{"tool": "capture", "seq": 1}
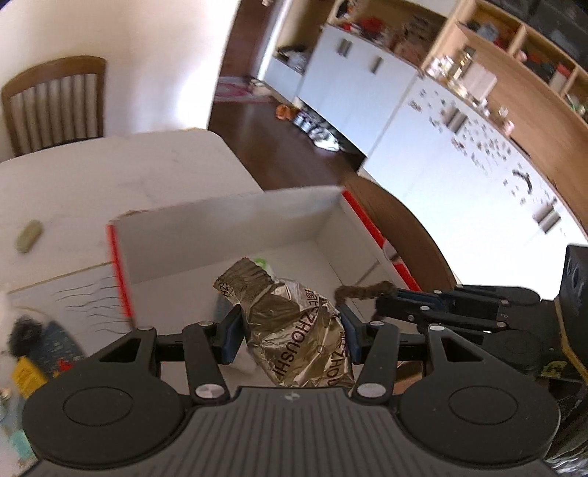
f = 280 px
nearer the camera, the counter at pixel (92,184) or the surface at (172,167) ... the counter at pixel (92,184)
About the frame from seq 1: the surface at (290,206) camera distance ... 13.2 inches
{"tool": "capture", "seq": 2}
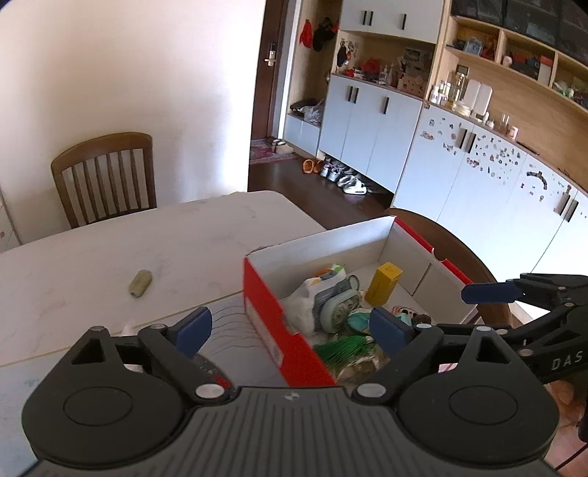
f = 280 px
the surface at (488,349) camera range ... 3.0 inches
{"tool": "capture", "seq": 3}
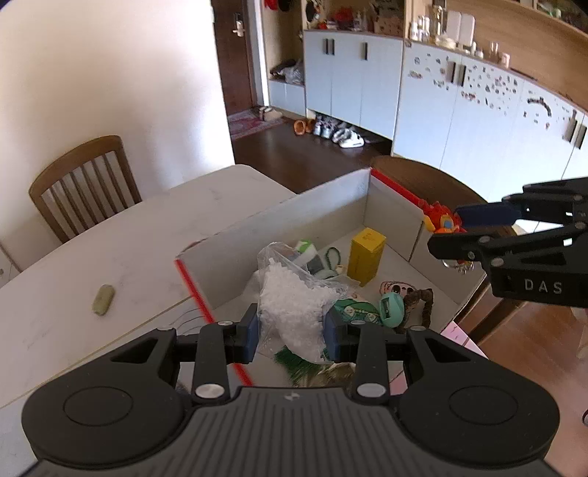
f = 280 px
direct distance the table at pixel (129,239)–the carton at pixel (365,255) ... 16.2 inches
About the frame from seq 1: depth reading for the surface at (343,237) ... 14.8 inches
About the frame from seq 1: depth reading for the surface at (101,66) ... 25.7 inches
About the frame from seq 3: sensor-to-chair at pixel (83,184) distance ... 35.2 inches
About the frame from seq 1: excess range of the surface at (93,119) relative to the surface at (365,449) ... 30.5 inches
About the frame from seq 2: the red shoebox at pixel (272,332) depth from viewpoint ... 12.5 inches
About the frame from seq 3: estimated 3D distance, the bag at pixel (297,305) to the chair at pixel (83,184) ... 46.4 inches
